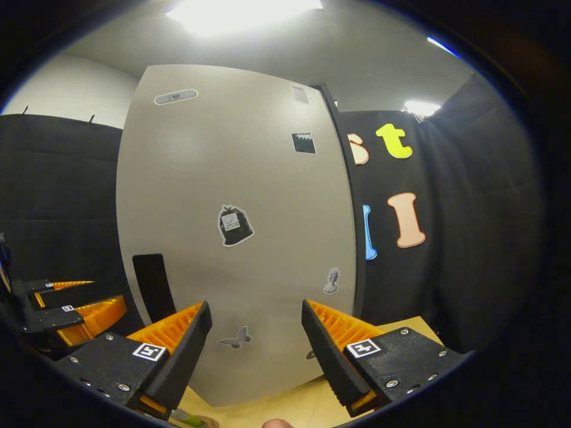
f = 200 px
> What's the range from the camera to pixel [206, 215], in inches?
7.8
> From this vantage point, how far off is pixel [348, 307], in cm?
32.0
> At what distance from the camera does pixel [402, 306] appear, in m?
0.732
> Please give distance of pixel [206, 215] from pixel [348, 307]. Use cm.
32.4
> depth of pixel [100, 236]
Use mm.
841
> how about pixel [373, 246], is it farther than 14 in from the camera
Yes.
